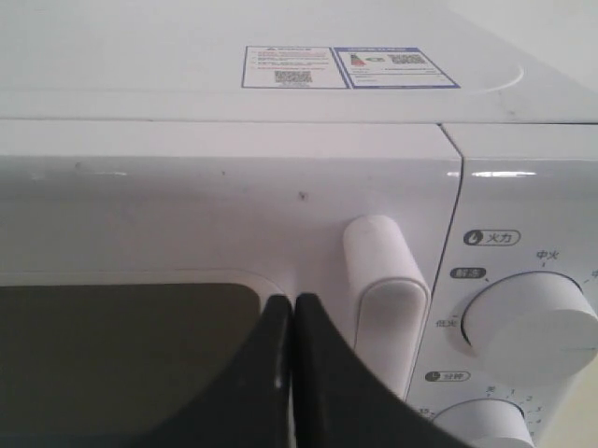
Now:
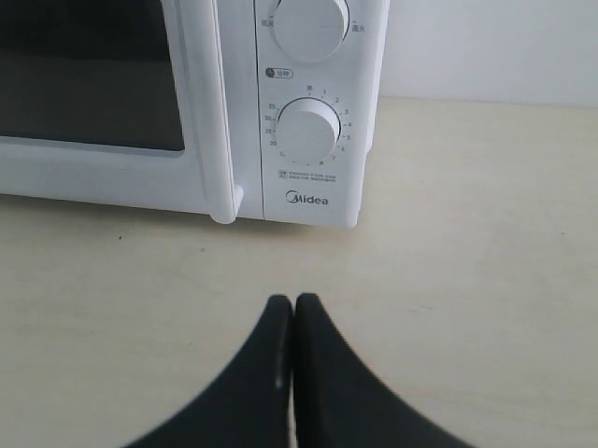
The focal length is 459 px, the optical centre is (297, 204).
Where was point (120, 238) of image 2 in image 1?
out of view
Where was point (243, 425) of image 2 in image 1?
on the gripper
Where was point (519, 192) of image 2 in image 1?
out of view
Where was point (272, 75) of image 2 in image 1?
[435, 378]
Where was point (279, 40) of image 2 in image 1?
[483, 362]
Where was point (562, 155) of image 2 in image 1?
out of view
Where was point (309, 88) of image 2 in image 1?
[490, 389]
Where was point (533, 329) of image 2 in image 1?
out of view
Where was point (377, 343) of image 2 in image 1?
out of view
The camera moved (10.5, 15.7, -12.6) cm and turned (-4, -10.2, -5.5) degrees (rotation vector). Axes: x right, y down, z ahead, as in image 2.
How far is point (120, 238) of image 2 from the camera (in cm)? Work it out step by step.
Same point in image 1: out of view, so can't triangulate
Estimated depth ≈ 40.8 cm
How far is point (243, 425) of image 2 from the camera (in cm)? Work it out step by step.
Same point in image 1: it moves with the camera, so can't triangulate
Estimated depth ≈ 6.3 cm
